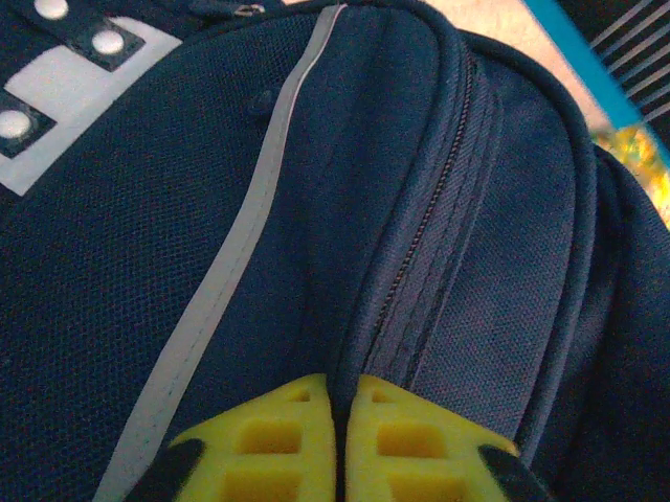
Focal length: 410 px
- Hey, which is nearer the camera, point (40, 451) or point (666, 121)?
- point (40, 451)
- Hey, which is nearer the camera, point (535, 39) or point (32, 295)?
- point (32, 295)
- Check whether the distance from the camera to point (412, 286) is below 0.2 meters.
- yep
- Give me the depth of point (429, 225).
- roughly 0.095 meters
